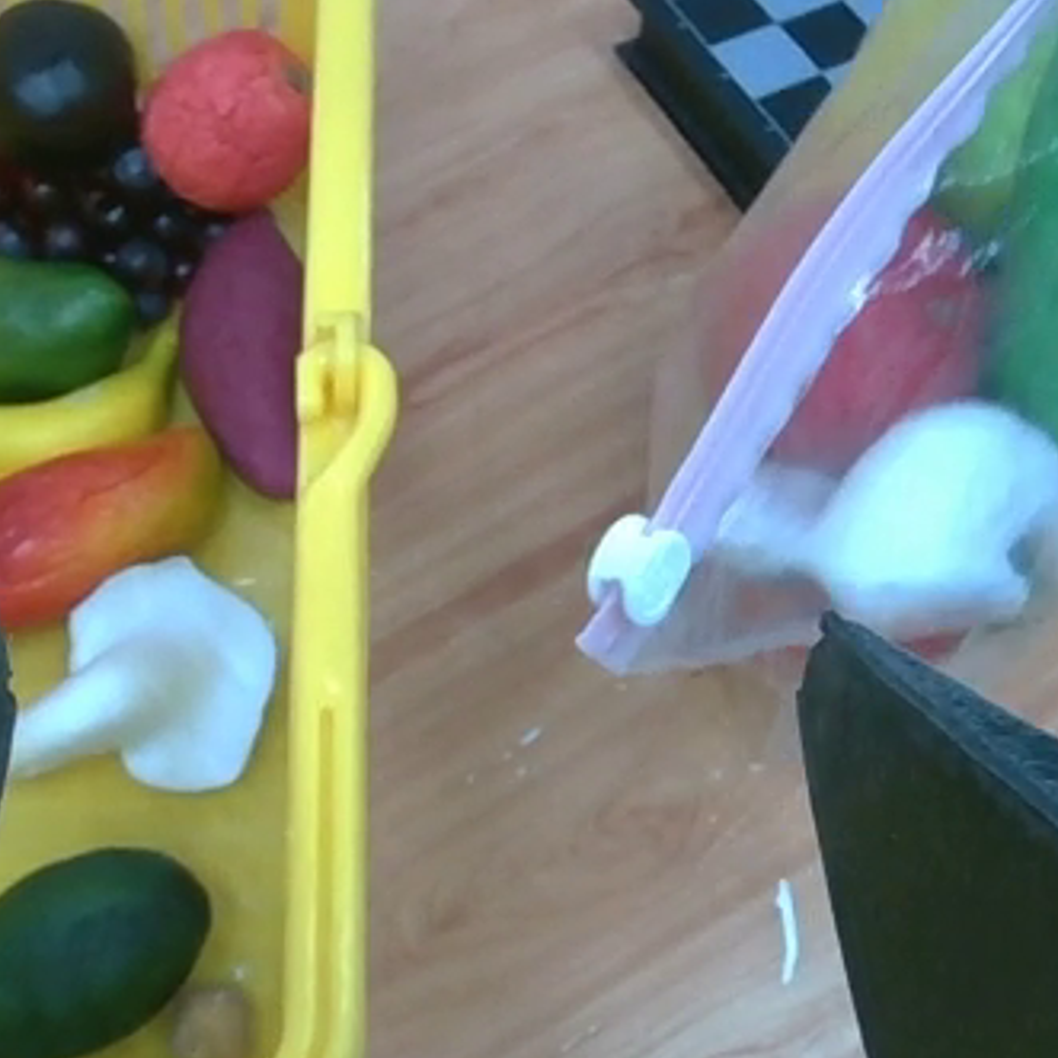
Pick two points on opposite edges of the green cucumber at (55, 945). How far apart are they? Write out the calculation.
Physical span ≈ 5.5 cm
Endpoints: (31, 874), (91, 1052)
Span in the image = √((91 − 31)² + (1052 − 874)²) = 188 px
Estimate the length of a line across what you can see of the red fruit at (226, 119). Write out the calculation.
Physical span ≈ 6.6 cm
Endpoints: (226, 33), (226, 212)
Span in the image = 212 − 33 = 179 px
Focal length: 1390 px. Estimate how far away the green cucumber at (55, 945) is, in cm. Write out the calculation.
Distance = focal length × physical span ÷ span in the image = 1390 × 5.5 ÷ 188 = 40.7 cm
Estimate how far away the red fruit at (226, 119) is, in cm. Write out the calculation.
Distance = focal length × physical span ÷ span in the image = 1390 × 6.6 ÷ 179 = 51.3 cm
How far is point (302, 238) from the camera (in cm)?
55.6
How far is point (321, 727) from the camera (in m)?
0.239
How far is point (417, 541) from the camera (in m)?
0.531
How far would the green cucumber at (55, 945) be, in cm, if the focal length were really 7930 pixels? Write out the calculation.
Distance = focal length × physical span ÷ span in the image = 7930 × 5.5 ÷ 188 = 232.0 cm
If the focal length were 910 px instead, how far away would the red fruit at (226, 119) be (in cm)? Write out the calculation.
Distance = focal length × physical span ÷ span in the image = 910 × 6.6 ÷ 179 = 33.6 cm
